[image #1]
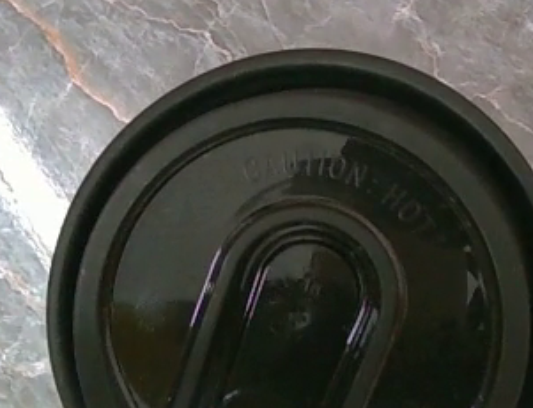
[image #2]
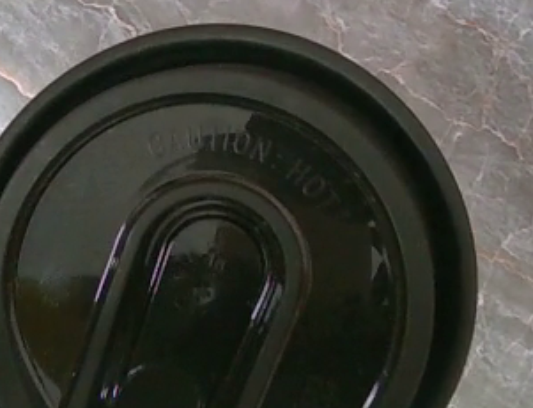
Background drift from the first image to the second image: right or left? Left
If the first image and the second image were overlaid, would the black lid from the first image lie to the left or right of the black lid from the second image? Right
